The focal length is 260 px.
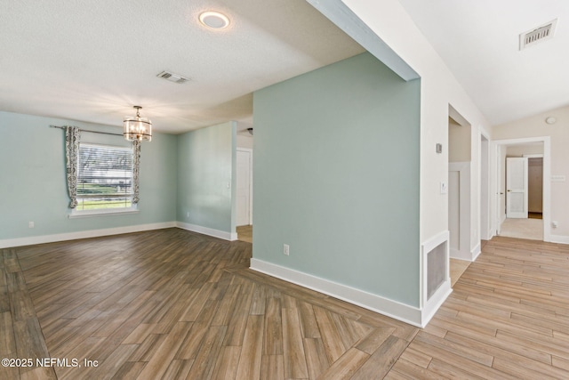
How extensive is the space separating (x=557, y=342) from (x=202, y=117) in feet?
17.3

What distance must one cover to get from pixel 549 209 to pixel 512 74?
3.59 metres

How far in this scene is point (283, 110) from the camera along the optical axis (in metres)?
3.21

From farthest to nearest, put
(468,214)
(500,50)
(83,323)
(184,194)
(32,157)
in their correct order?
(184,194), (32,157), (468,214), (500,50), (83,323)

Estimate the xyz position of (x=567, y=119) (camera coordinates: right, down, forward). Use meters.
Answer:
(5.29, -1.31, 4.83)

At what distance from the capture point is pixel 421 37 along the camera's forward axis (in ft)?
7.11

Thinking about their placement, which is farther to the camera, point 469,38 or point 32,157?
point 32,157

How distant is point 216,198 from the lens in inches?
221

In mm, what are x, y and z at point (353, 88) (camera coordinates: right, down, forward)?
(685, -1007, 2568)

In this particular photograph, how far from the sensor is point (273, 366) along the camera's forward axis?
1.69m

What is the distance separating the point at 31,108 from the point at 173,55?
3620mm

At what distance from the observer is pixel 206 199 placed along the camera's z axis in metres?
5.88

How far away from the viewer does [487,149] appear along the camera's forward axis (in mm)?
5148

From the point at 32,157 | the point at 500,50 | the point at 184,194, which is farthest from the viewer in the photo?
the point at 184,194

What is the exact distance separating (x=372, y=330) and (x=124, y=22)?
10.3 ft

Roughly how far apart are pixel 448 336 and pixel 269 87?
3.18m

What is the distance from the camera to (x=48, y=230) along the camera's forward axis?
5012mm

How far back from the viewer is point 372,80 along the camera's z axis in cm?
244

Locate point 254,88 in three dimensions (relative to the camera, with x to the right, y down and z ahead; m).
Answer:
(-0.40, -1.35, 3.43)

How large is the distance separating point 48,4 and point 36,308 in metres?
2.58

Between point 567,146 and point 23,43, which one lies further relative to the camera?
point 567,146

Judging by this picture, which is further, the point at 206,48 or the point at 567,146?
the point at 567,146

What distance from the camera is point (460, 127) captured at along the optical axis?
3.86m
